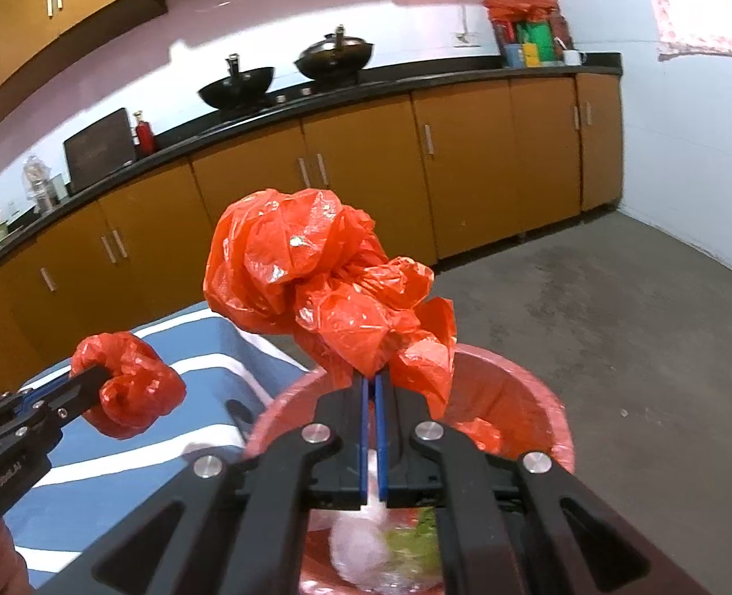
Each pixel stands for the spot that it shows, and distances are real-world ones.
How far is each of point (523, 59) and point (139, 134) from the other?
73.78 inches

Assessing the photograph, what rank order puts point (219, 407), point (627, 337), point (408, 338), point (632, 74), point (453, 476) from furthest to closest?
point (632, 74) > point (627, 337) > point (219, 407) > point (408, 338) > point (453, 476)

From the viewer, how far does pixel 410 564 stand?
0.636ft

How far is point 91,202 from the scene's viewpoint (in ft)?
2.92

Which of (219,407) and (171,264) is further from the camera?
(171,264)

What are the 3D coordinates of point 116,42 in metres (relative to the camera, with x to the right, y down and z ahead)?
(-1.215, -1.196, 0.990)

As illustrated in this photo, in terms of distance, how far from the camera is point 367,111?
1003 mm

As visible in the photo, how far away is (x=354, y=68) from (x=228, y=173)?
62.4cm

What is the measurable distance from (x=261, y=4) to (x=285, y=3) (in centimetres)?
11.2

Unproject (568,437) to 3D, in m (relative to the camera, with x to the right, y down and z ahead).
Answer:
(0.160, 0.113, 0.227)

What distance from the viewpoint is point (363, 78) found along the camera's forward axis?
1392 millimetres

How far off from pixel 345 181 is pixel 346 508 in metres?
1.12

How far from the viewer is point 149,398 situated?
13.7 centimetres

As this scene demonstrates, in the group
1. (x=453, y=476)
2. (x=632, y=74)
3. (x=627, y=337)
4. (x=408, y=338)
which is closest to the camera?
(x=453, y=476)

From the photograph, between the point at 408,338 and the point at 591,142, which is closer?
the point at 408,338

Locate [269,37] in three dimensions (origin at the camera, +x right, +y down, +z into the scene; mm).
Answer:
(-445, -1173, 1211)

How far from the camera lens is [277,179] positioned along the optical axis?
1046 mm

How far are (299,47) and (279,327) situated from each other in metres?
1.64

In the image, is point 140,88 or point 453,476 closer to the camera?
point 453,476

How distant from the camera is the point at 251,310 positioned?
132 mm

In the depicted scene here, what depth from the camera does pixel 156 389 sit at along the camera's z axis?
13.8 centimetres

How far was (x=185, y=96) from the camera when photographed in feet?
4.09

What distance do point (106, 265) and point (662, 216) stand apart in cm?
240.9
